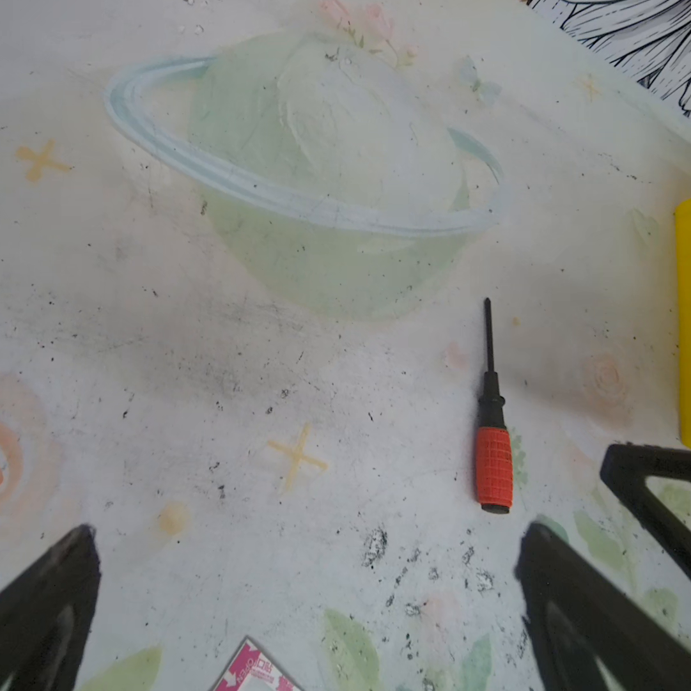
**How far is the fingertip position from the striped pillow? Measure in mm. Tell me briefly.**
I can't see the striped pillow here.

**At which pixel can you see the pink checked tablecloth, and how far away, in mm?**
I can't answer that: there isn't a pink checked tablecloth in the photo.

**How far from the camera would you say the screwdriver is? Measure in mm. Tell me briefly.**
245 millimeters, roughly.

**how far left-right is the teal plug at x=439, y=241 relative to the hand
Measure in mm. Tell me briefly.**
No teal plug in view, so I can't say.

